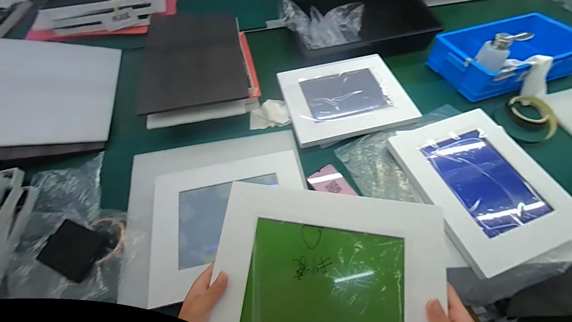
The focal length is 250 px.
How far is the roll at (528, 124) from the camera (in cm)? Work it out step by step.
Endpoints: (509, 98), (550, 138)
Physical size ≈ 13.8 cm
Size in pixels = √((550 − 509)² + (138 − 98)²) = 57 px
Distance = focal length × physical size ÷ size in pixels = 250 × 13.8 ÷ 57 = 60.5 cm
